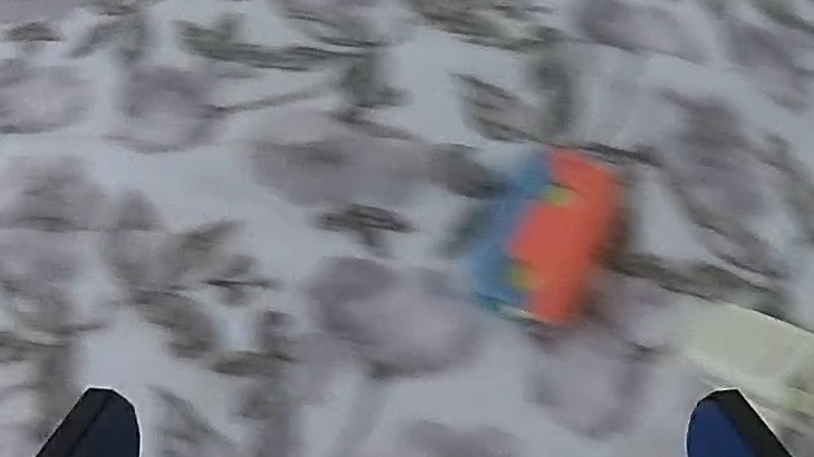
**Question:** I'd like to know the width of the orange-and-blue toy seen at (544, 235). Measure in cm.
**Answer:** 4.5 centimeters.

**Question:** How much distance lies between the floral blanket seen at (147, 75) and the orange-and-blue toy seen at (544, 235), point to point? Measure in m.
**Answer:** 0.198 meters.

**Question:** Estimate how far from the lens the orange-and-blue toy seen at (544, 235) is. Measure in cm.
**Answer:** 25.6 centimeters.

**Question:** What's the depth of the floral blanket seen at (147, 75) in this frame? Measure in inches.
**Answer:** 12.1 inches.

